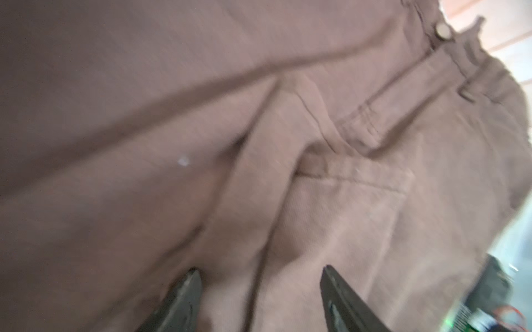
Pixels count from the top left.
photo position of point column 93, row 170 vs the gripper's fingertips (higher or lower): higher
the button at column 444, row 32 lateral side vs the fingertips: right
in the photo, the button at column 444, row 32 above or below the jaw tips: above
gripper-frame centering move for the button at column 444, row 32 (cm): right 18.9; up 12.1
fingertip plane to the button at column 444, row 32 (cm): 16.4
